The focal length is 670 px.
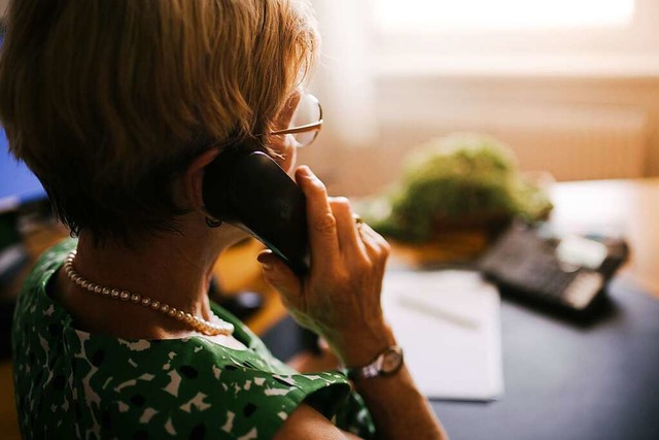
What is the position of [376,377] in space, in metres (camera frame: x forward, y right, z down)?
(0.87, 0.06, 0.20)

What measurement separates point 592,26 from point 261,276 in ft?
5.27

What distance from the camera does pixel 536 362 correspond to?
104cm

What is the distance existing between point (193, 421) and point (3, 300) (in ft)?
2.49

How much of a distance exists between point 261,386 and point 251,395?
0.01 meters

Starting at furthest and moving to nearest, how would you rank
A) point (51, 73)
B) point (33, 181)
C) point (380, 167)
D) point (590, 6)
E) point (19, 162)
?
point (380, 167), point (590, 6), point (33, 181), point (19, 162), point (51, 73)

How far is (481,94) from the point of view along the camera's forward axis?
2463 millimetres

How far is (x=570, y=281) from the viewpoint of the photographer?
46.8 inches

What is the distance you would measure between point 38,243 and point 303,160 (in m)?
1.35

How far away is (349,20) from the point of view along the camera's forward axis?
2395mm

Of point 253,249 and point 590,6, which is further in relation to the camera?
point 590,6

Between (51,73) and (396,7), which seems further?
(396,7)

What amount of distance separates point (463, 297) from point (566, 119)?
137 cm

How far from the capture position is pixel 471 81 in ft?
8.06

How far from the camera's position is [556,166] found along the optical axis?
2449 mm

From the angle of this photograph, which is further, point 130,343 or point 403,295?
point 403,295

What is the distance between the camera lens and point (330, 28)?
94.5 inches

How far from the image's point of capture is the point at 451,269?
4.42 feet

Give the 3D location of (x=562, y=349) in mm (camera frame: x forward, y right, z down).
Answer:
(1067, 371, 206)

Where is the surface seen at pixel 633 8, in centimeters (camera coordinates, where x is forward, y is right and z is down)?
(227, 103, -71)

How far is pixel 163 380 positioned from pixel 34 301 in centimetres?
26

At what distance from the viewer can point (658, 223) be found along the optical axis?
57.6 inches

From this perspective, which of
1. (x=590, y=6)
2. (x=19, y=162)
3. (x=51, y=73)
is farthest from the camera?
(x=590, y=6)
